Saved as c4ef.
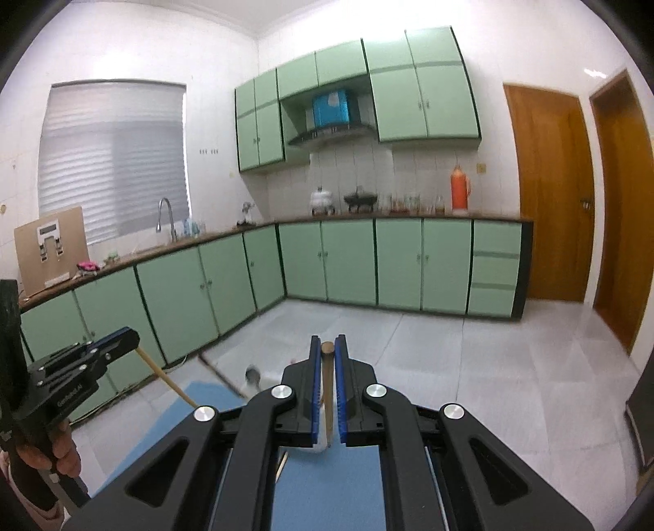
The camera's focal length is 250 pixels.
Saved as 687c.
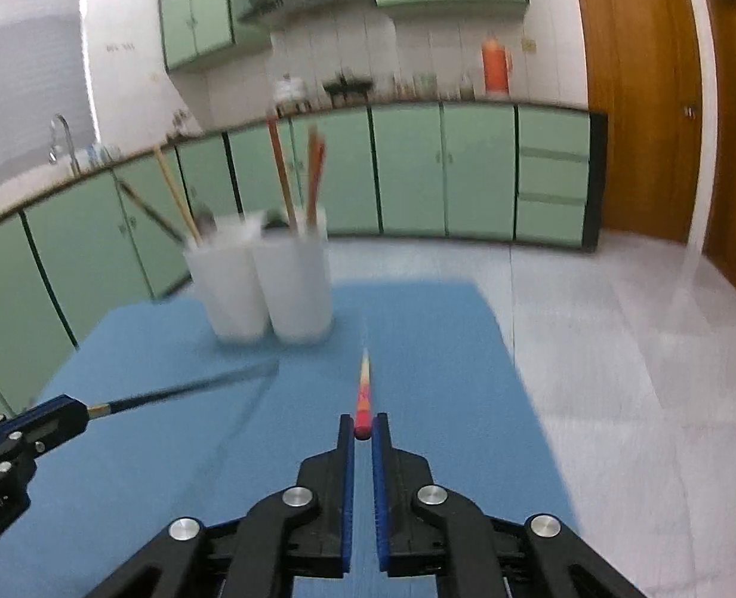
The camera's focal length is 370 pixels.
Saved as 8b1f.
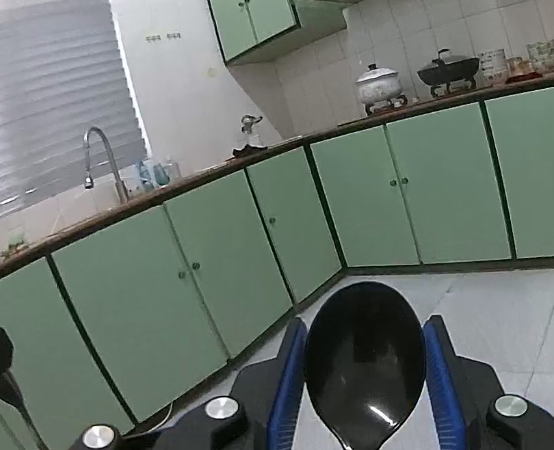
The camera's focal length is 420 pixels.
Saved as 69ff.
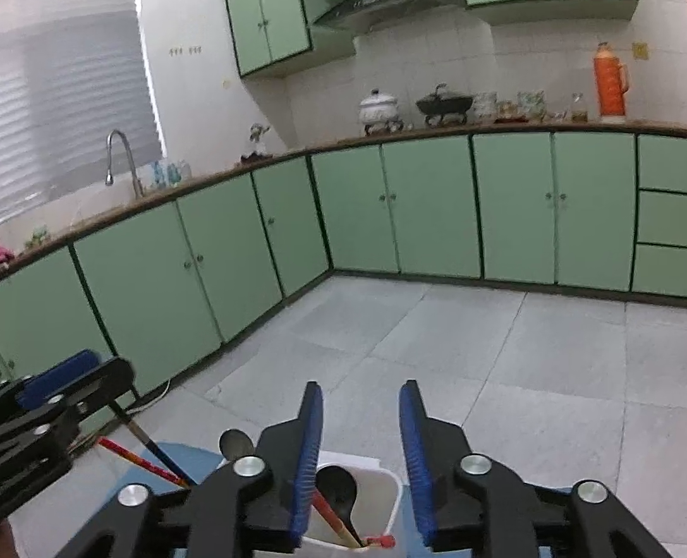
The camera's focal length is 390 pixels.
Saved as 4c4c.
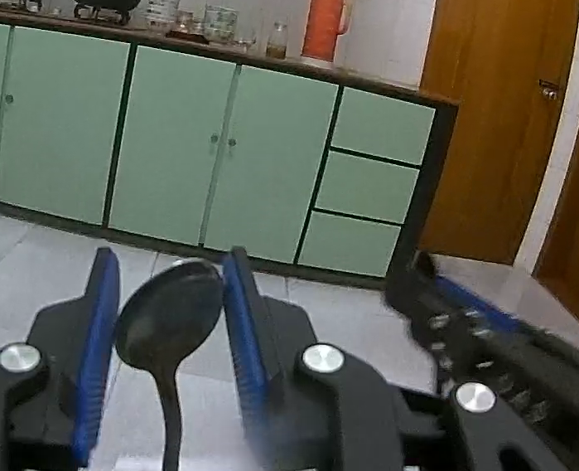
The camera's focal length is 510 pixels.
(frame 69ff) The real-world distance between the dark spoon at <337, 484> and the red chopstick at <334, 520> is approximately 0.09 m.
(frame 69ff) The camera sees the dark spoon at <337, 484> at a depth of 0.27 m.
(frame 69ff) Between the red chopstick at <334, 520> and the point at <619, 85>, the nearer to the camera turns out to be the red chopstick at <334, 520>.
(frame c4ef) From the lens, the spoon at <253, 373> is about 0.42 m away.
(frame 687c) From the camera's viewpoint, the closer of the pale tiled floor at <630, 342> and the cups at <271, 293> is the cups.
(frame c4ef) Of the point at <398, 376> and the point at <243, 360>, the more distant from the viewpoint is the point at <243, 360>.
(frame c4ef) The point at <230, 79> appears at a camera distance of 2.07 m.
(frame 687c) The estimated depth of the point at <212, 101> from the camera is 2.49 m.
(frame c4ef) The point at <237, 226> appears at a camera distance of 2.05 m.
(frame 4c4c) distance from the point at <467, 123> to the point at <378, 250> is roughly 0.92 m
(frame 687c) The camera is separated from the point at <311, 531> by 0.07 m.
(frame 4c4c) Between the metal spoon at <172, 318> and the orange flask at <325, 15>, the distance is 1.76 m.
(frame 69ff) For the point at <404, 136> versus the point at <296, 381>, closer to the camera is the point at <296, 381>.
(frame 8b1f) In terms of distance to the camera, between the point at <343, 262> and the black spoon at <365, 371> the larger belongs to the point at <343, 262>.
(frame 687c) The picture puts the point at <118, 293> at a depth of 1.42 m.
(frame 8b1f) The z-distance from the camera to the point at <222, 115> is 2.49 m.
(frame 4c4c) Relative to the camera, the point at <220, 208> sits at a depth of 1.87 m.
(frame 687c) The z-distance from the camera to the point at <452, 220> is 1.91 m.
